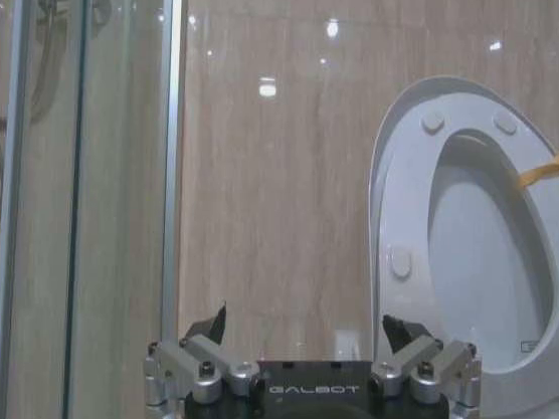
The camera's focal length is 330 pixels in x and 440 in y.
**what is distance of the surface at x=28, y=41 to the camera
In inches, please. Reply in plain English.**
Looking through the camera, the surface at x=28, y=41 is about 14.1 inches away.

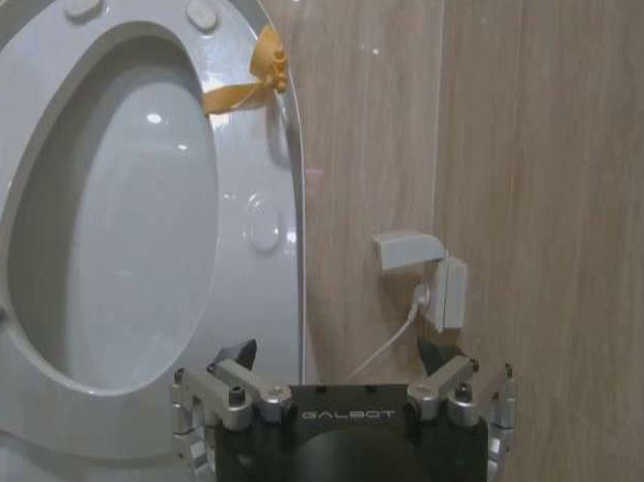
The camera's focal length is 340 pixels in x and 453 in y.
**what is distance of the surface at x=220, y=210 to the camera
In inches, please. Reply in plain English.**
Looking through the camera, the surface at x=220, y=210 is about 12.7 inches away.

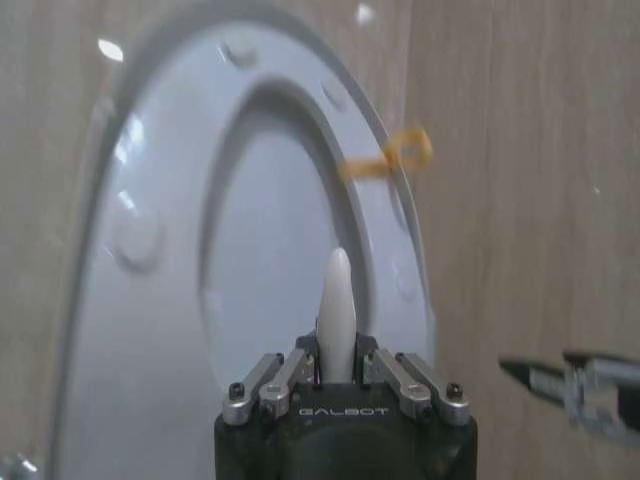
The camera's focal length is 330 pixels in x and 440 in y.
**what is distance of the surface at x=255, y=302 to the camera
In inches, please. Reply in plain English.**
Looking through the camera, the surface at x=255, y=302 is about 14.4 inches away.

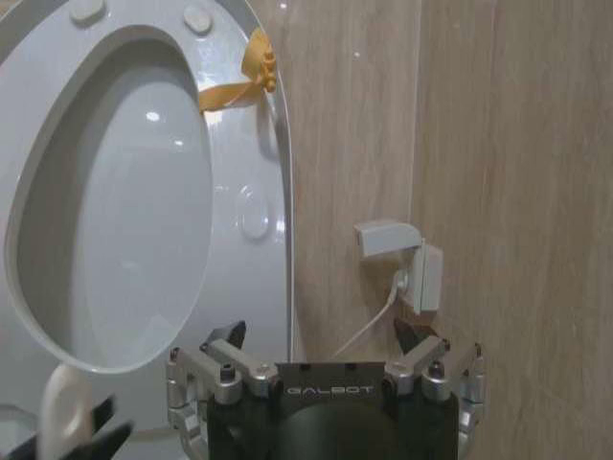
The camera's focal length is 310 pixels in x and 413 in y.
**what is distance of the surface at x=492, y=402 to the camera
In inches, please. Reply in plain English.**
Looking through the camera, the surface at x=492, y=402 is about 16.7 inches away.

